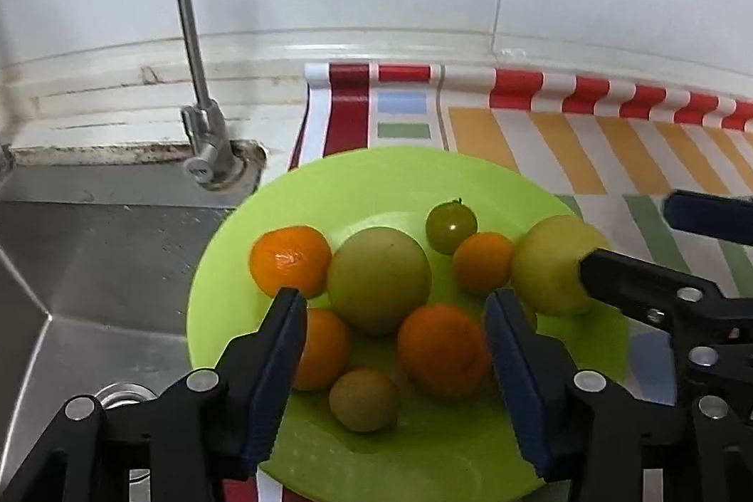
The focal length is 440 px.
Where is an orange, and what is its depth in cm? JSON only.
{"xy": [442, 350], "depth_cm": 15.8}
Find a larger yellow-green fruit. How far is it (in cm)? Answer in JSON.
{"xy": [544, 263], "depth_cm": 18.1}
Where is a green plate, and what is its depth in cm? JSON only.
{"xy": [450, 460], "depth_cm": 14.8}
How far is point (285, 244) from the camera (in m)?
0.197
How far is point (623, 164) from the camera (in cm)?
32.1
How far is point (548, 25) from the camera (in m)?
0.342
